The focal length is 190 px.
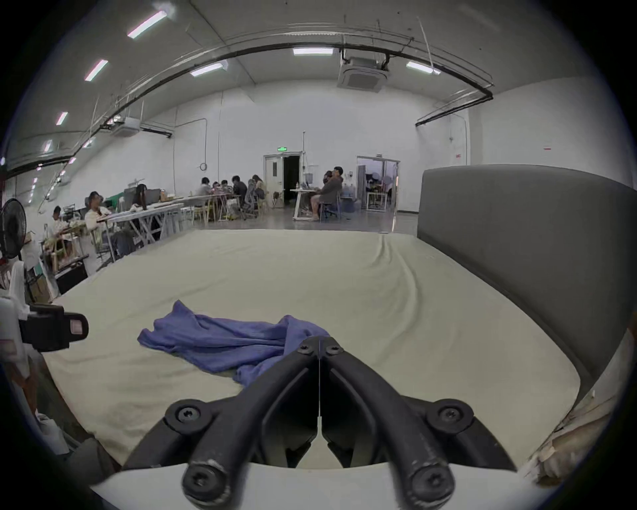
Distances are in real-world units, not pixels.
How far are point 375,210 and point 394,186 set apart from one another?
1.26 m

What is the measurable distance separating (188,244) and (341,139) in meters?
6.84

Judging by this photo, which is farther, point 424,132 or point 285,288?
point 424,132

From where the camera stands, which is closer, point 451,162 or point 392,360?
point 392,360

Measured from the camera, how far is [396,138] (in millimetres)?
6020

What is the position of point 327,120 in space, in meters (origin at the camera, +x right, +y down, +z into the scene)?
(0.354, -5.006, 5.859)

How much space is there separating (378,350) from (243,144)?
7.90 meters

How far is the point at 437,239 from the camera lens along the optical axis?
103.3cm

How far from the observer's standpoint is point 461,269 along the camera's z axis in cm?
72.4

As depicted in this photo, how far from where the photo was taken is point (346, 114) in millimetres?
5751

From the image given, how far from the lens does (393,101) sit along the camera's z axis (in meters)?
5.42

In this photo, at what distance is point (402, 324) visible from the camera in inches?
16.84

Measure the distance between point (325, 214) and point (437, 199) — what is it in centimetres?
386.7

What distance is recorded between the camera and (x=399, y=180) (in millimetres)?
6634

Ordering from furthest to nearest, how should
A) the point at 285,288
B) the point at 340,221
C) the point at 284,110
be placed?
1. the point at 284,110
2. the point at 340,221
3. the point at 285,288

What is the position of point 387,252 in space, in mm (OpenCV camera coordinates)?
(355, -14, 937)

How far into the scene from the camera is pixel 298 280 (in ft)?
2.11

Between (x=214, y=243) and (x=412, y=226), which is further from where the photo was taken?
(x=412, y=226)

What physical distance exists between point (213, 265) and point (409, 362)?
78.0 centimetres

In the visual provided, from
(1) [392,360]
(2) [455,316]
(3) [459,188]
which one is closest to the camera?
(1) [392,360]

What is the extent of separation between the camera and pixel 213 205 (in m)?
4.52

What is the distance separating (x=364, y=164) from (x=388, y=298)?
7143 millimetres

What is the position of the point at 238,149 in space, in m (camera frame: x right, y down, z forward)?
(-3.093, -4.108, 6.166)
